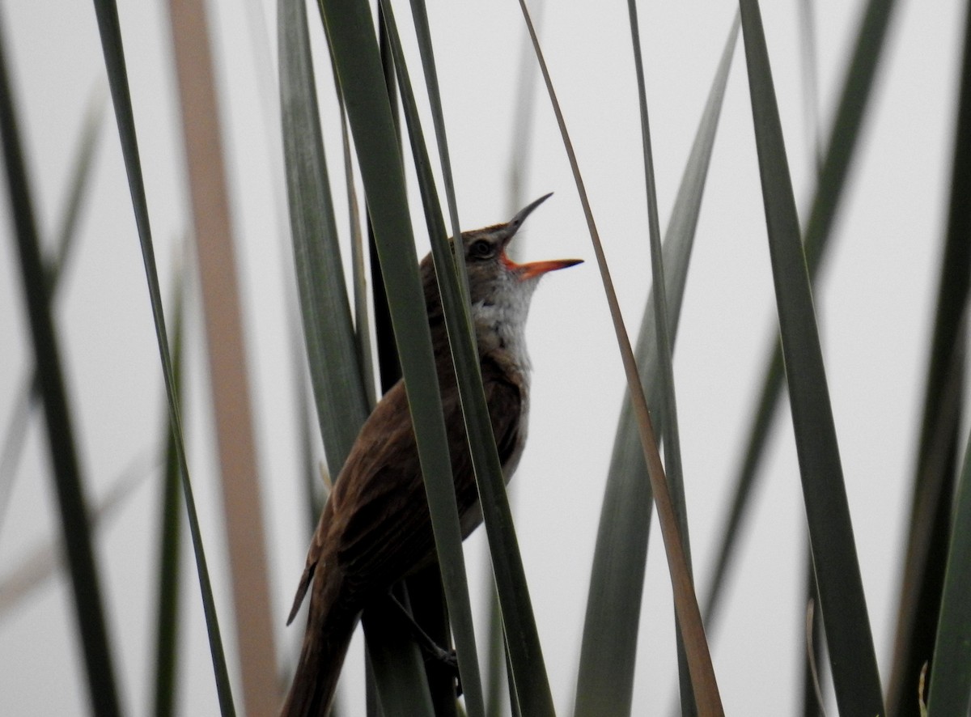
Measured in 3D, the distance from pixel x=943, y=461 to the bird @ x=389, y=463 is 0.166 m.
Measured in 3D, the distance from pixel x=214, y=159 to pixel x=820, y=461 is 0.154 m.
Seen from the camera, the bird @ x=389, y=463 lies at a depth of 0.406 m.
